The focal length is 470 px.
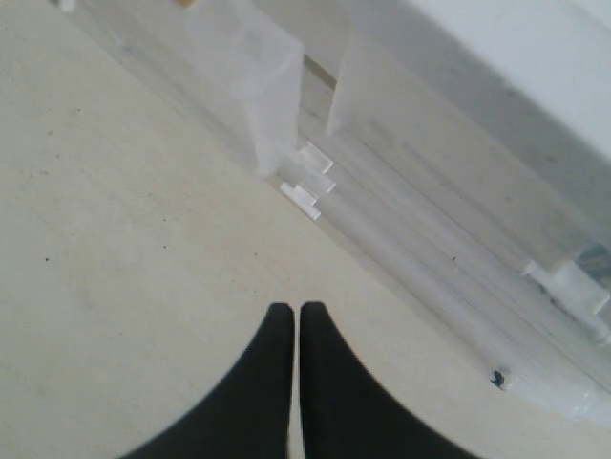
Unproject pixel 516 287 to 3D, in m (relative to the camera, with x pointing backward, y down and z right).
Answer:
(-0.297, 0.048, 0.133)

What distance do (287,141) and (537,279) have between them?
181 millimetres

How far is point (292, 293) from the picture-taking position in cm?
30.2

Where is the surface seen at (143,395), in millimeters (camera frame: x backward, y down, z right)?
(-289, 112, -98)

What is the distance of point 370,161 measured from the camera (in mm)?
309

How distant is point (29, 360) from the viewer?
0.958ft

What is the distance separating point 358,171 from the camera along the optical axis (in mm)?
311

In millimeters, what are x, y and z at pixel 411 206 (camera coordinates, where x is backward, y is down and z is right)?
(-306, -3, 70)

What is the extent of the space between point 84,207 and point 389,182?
7.89 inches

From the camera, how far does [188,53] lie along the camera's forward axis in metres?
0.325

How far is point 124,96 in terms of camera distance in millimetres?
326

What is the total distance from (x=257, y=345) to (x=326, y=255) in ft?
0.703

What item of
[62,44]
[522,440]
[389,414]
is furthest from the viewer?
[62,44]

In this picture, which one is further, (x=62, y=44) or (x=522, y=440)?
(x=62, y=44)

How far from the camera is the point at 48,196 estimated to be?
31.2 centimetres

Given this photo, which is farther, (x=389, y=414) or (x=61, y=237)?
(x=61, y=237)

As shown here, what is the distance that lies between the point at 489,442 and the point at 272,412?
0.879 feet

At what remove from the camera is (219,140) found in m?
0.320

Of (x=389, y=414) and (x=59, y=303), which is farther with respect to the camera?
(x=59, y=303)

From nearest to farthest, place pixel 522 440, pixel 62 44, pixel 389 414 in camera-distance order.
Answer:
pixel 389 414, pixel 522 440, pixel 62 44

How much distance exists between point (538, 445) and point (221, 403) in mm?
285

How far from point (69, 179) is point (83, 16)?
0.118 meters

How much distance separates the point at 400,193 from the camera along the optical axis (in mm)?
307
